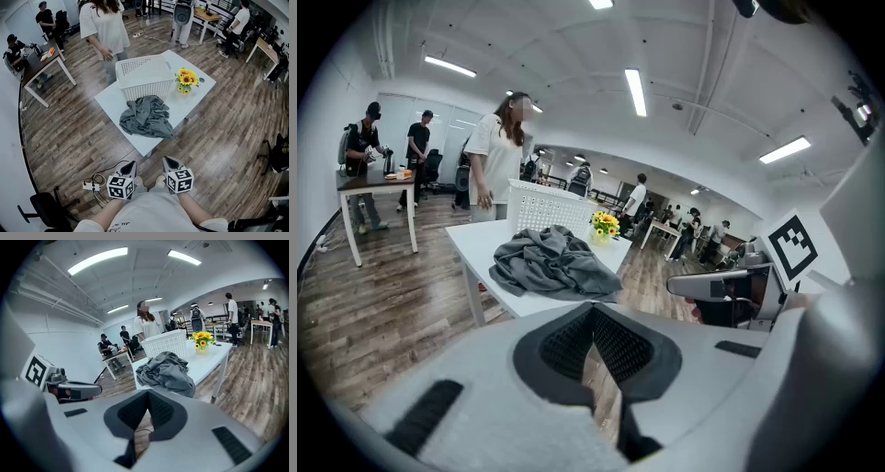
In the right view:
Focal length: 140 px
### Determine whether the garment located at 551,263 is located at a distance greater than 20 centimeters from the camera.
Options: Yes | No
Yes

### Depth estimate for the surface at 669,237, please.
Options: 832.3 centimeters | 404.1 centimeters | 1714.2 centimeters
404.1 centimeters

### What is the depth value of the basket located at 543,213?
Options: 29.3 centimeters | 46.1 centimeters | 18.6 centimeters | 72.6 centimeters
46.1 centimeters

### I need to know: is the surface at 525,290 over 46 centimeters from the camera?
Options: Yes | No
No

